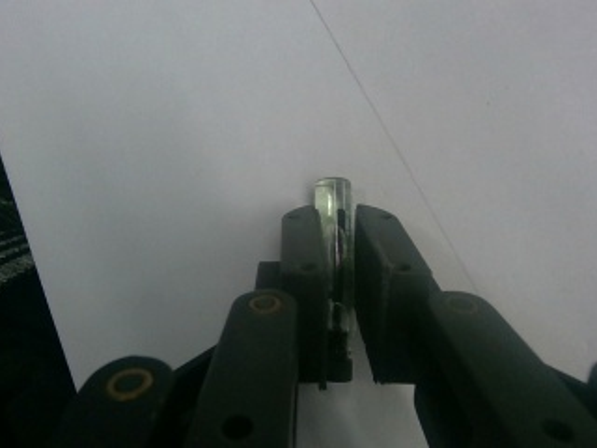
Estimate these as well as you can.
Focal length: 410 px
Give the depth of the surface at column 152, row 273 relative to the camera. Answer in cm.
11.4
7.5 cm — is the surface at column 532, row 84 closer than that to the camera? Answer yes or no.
No.
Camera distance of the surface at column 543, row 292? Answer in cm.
10.8
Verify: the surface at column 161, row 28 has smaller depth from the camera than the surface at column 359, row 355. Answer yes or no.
No.
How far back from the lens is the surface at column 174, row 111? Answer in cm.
12.3
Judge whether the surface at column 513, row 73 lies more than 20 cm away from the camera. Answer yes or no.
No.
